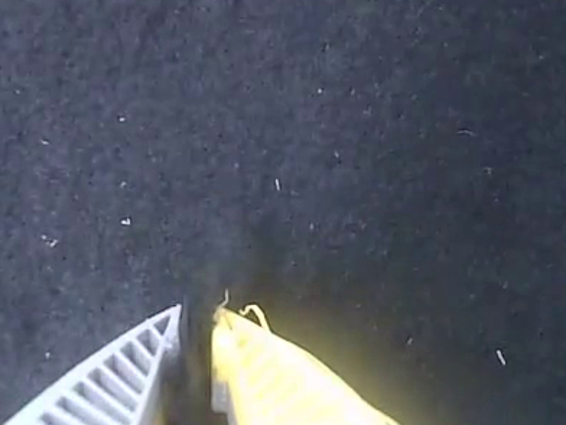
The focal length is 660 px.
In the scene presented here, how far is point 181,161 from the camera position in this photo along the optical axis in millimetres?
141

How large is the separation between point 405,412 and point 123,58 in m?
0.097

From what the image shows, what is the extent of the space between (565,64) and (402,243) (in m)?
0.055

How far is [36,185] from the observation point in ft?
0.451

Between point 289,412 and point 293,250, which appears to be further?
point 293,250

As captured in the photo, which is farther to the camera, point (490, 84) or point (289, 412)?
point (490, 84)

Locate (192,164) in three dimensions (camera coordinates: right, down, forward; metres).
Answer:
(-0.020, -0.010, 0.141)

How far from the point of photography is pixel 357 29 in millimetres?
148

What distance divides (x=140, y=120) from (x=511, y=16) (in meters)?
0.086

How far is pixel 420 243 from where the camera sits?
143 millimetres

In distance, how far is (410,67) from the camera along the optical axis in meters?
0.148

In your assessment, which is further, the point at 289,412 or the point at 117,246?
the point at 117,246

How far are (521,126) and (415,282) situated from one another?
0.042m

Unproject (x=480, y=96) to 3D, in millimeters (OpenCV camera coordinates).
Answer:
(44, -26, 148)

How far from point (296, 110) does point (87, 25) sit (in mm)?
49

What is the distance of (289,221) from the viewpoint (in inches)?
5.57

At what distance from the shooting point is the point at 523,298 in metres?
0.144

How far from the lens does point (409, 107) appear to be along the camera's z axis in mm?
147

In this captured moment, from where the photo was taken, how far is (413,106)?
0.481ft

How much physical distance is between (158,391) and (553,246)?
0.297 feet

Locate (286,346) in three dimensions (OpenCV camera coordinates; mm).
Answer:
(1, 23, 113)
